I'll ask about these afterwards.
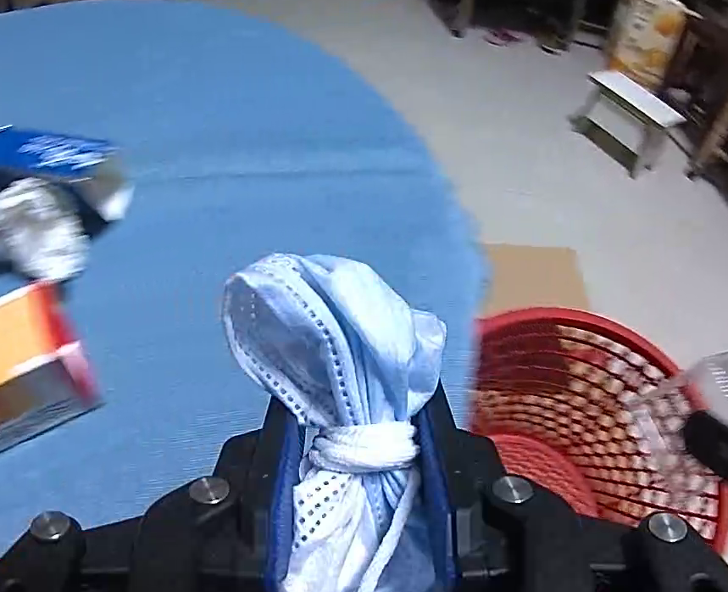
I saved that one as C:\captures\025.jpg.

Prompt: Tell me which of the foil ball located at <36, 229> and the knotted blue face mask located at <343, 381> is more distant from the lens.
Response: the foil ball

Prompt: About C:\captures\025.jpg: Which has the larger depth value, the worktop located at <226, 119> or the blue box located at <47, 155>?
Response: the worktop

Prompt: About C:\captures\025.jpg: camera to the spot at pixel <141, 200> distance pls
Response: 30.9 cm

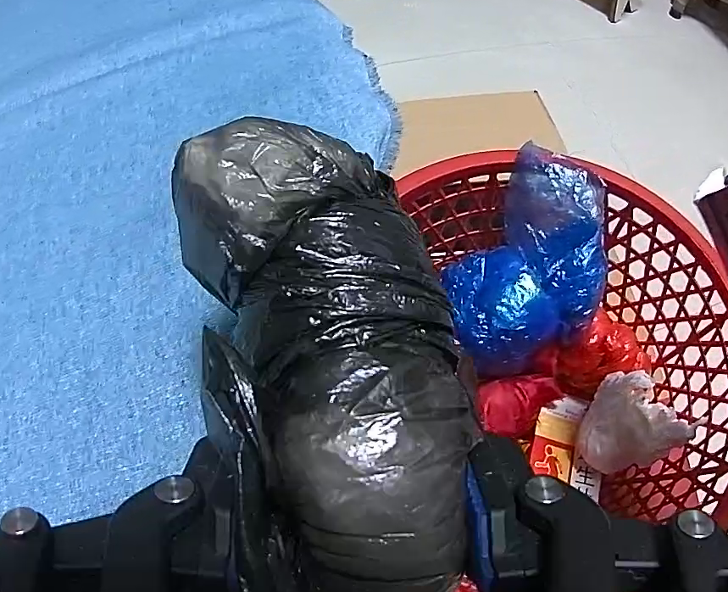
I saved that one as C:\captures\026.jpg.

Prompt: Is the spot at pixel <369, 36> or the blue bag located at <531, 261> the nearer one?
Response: the blue bag located at <531, 261>

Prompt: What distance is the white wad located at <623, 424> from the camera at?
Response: 26.5 cm

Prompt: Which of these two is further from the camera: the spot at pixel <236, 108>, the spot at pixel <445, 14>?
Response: the spot at pixel <445, 14>

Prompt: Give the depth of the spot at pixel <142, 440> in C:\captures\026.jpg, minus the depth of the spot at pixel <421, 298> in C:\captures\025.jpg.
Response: -12.6 cm

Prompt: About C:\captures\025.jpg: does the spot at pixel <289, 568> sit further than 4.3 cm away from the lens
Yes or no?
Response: yes

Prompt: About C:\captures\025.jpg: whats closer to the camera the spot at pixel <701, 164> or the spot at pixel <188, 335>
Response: the spot at pixel <188, 335>

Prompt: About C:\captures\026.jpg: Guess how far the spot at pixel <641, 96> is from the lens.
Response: 111.0 cm

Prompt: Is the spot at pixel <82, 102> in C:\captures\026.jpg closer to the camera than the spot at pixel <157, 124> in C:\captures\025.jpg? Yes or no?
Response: yes

